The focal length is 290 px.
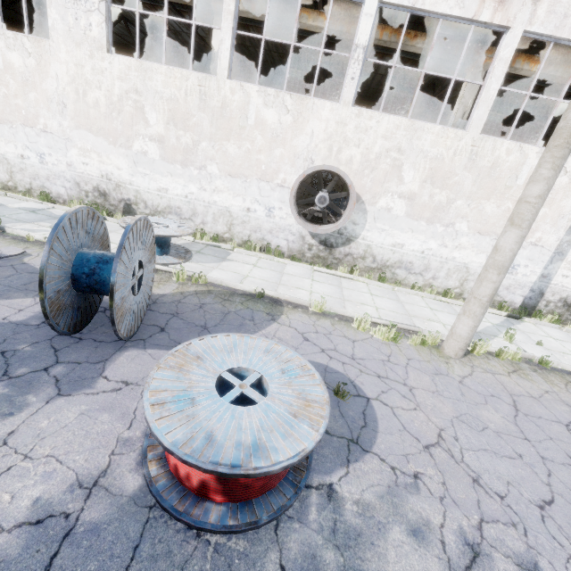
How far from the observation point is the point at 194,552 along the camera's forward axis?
256 cm

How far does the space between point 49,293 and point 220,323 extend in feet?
9.57

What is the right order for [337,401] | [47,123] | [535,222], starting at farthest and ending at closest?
[47,123], [535,222], [337,401]

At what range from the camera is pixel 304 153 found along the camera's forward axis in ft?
31.9

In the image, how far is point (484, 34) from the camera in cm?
1218

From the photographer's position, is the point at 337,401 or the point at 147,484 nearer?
the point at 147,484

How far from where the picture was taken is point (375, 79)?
20.3m

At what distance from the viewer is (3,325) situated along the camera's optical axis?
4652 mm

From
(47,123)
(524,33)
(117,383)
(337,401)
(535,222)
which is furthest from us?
(47,123)

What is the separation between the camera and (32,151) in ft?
35.6

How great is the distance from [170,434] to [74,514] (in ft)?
3.85

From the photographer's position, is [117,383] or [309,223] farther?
[309,223]

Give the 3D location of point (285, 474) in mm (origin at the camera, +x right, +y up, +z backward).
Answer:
(5, -2178, -3295)

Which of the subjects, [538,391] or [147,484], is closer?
[147,484]

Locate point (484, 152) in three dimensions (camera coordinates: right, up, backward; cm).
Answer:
(634, 424, -907)

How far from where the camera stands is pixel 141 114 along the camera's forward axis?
9914mm

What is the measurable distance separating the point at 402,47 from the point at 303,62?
38.6ft

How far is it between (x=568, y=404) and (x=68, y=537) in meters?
8.55

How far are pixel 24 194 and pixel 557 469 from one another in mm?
16813

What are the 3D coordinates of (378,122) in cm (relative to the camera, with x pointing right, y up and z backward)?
(298, 521, -913)

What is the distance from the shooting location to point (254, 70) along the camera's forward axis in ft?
79.2

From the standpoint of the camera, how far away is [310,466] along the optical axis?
348 cm

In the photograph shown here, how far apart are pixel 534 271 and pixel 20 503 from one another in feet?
45.5
